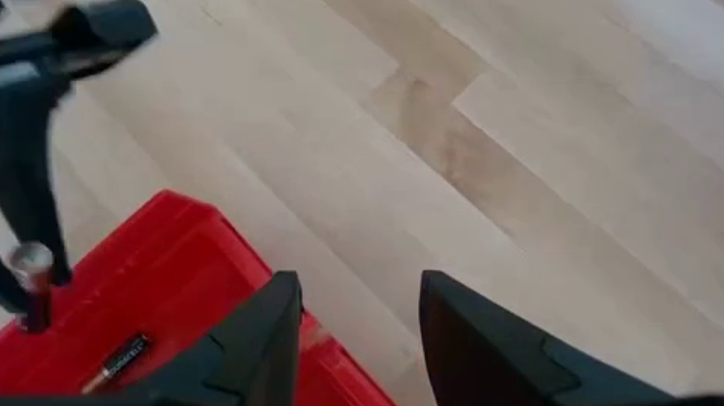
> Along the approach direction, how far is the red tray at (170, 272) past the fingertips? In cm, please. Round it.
18 cm
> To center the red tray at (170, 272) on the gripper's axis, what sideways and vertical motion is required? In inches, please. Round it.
4 in to the left; 4 in down
